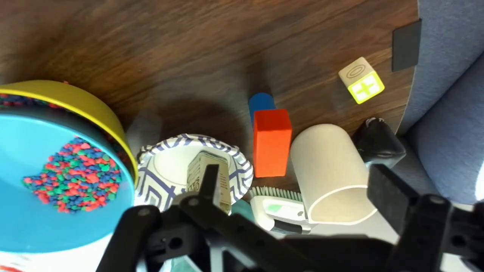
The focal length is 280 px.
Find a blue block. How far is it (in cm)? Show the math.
Location: (261, 102)
Endpoints: (249, 113), (272, 97)
Size in the image = √((272 - 249)² + (113 - 97)²) = 28 px
Actual size ≈ 3.1 cm
Depth = focal length × actual size / size in the image = 280 × 3.1 / 28 = 31.0 cm
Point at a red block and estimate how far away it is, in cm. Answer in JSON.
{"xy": [272, 147], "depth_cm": 23.7}
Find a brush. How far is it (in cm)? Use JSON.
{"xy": [280, 207], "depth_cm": 42.6}
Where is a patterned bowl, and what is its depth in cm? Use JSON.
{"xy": [242, 166], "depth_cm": 33.0}
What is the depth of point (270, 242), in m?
0.085
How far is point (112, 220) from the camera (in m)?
0.300
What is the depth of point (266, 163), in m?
0.249
